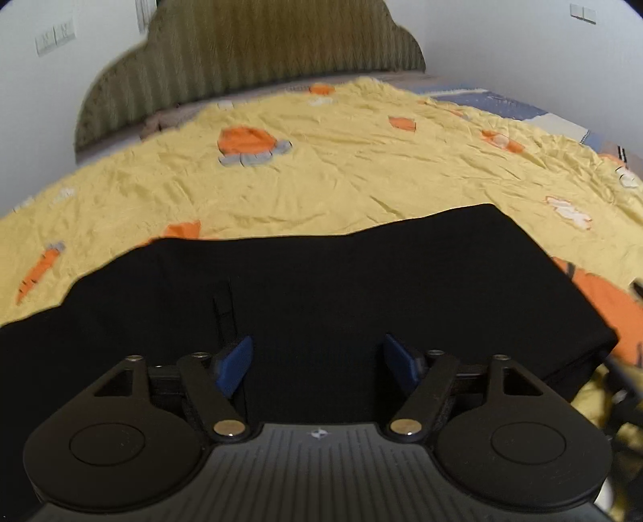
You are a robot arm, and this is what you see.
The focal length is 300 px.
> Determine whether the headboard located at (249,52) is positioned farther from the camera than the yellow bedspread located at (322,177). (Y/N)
Y
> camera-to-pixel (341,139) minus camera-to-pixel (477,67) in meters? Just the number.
-1.047
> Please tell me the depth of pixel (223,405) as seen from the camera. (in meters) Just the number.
0.069
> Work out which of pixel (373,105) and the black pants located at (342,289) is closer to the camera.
black pants located at (342,289)
